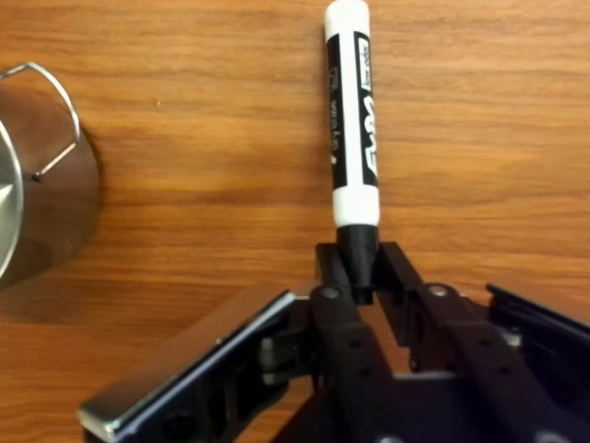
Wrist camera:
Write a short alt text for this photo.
Robot gripper holding an Expo marker over a wooden surface
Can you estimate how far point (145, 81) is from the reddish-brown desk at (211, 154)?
4.7 cm
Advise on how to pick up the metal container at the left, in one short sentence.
Hold it by its wire handle or grip its sides gently, keeping it level in case something is inside.
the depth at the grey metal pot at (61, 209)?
18.0 cm
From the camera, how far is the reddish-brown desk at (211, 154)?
21.8 cm
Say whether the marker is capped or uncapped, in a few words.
Capped
